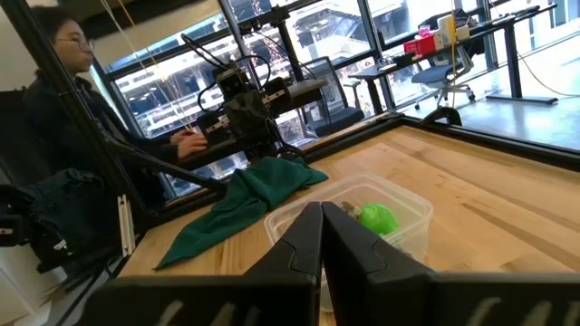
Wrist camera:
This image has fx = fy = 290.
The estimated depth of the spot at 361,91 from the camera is 10.8 feet.
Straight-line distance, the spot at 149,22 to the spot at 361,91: 8.4 feet.
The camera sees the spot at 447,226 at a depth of 1.2 feet.
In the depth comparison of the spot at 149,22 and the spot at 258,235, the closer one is the spot at 258,235.
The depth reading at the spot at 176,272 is 1.6 feet.
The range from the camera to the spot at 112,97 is 11.4 feet.
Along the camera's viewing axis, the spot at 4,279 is 7.7 feet out.
